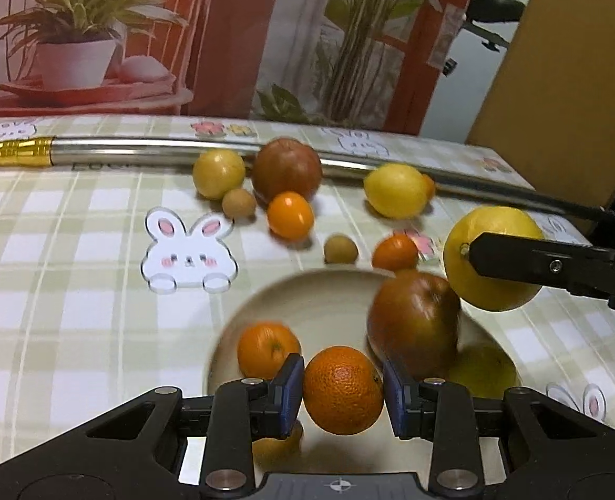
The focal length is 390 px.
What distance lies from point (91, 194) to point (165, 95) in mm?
370

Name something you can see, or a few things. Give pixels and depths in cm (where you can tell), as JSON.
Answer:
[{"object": "yellow-green fruit", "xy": [485, 369]}, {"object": "checked tablecloth", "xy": [60, 257], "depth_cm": 23.7}, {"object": "citrus", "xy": [489, 293]}, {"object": "bowl", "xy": [307, 298], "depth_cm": 24.2}, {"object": "reddish-brown apple", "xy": [414, 322], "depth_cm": 18.8}]

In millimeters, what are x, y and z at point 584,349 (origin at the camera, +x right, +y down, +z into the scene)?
(247, 88, 279)

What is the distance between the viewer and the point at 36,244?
9.44 inches

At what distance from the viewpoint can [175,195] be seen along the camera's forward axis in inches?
12.58

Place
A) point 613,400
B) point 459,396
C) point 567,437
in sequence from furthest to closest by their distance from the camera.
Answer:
point 613,400, point 459,396, point 567,437

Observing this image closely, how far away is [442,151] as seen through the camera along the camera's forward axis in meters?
0.56

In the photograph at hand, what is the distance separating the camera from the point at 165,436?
0.07m

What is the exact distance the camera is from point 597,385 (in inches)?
9.70

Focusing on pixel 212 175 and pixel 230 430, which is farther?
pixel 212 175

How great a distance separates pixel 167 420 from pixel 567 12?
74.6 cm

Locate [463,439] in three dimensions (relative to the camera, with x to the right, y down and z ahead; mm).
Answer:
(31, 39, 68)

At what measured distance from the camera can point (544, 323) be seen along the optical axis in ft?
0.98

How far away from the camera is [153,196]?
0.31 meters

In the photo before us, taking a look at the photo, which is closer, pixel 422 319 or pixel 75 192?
pixel 422 319

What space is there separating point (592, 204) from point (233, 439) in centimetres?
72.2

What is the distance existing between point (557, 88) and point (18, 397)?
2.541ft

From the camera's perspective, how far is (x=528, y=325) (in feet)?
0.96
